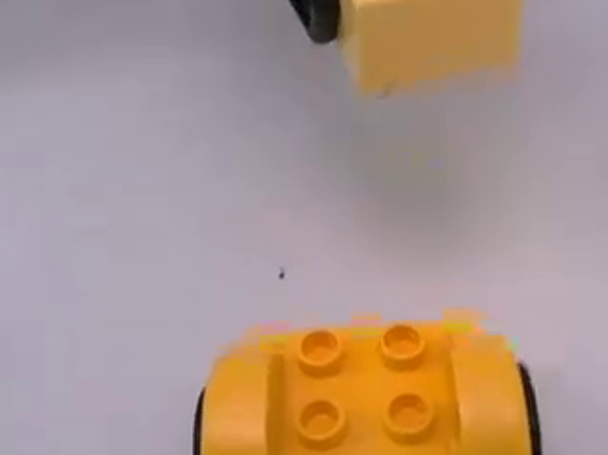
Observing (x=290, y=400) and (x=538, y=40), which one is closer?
(x=290, y=400)

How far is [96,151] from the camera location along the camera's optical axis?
0.795ft

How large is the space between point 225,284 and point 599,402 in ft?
0.31

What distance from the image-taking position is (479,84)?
24.0 cm

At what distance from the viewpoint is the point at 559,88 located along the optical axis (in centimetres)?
23.4

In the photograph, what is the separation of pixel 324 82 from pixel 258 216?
6.4 centimetres

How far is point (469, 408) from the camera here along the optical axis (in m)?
0.12

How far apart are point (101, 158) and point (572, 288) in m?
0.15

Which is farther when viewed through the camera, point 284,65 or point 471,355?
point 284,65

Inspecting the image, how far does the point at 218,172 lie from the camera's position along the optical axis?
8.93 inches

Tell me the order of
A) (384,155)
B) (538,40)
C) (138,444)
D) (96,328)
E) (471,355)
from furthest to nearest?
(538,40)
(384,155)
(96,328)
(138,444)
(471,355)

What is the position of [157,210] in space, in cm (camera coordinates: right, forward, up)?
(-4.1, 21.8, 0.4)

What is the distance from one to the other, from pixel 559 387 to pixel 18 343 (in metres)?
0.13

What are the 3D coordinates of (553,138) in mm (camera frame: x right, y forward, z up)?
(73, 217, 26)

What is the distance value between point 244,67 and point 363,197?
0.266ft

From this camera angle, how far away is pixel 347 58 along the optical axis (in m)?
0.15

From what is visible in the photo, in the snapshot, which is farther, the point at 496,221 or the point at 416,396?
the point at 496,221

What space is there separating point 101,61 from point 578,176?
0.17 metres

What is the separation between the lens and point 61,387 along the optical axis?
6.97 inches

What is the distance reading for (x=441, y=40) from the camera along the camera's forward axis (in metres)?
0.14

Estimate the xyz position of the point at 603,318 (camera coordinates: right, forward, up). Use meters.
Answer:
(0.070, 0.169, -0.021)

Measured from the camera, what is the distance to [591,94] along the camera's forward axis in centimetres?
22.9

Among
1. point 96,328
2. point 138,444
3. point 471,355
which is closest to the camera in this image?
point 471,355
